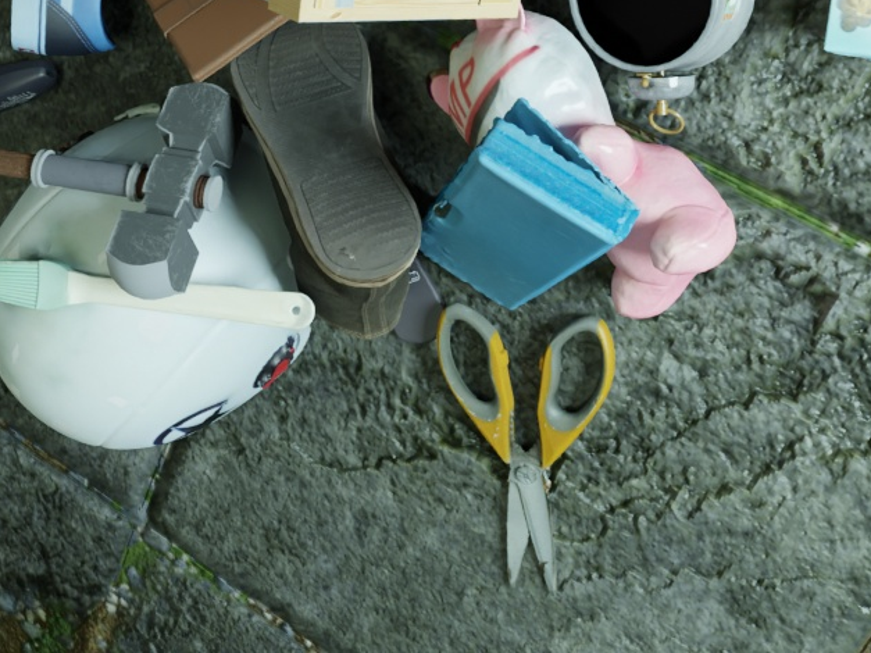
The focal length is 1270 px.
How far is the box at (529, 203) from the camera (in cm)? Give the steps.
Edge pixels: (575, 144), (459, 280)
True size ≈ 10.5 cm
Apparent size = sqrt((575 - 459)^2 + (280 - 144)^2) = 179 px
Depth = focal length * true size / apparent size = 1270 * 10.5 / 179 = 74.5 cm
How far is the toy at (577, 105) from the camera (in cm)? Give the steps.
Edge pixels: (472, 32), (692, 280)
True size ≈ 20.0 cm
Apparent size = sqrt((692 - 472)^2 + (280 - 32)^2) = 332 px
Depth = focal length * true size / apparent size = 1270 * 20.0 / 332 = 76.5 cm
